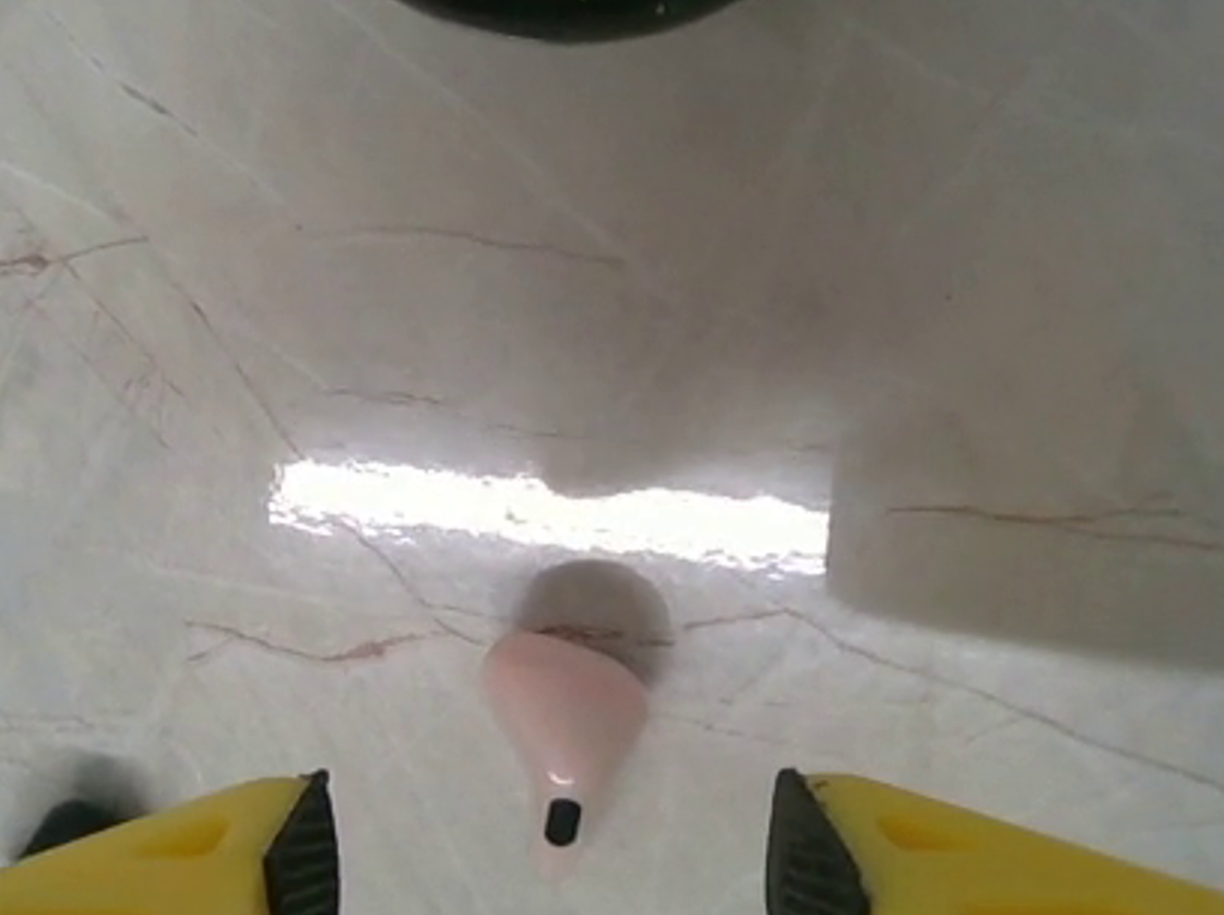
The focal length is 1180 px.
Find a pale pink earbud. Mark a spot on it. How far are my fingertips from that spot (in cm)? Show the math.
Where the fingertips would meet: pixel (549, 836), depth ≈ 9.3 cm
Pale pink earbud: pixel (567, 704), depth ≈ 11.6 cm
Ahead = object depth - fingertip depth = 11.6 - 9.3 = 2.3 cm
Right of the fingertips ≈ 0.2 cm
Down from the fingertips ≈ -0.4 cm
Total distance = √(ahead² + right² + down²) = √(2.3² + 0.2² + (-0.4)²) = 2.3 cm
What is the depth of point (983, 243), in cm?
9.1
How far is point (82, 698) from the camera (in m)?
0.15
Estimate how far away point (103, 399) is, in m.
0.13
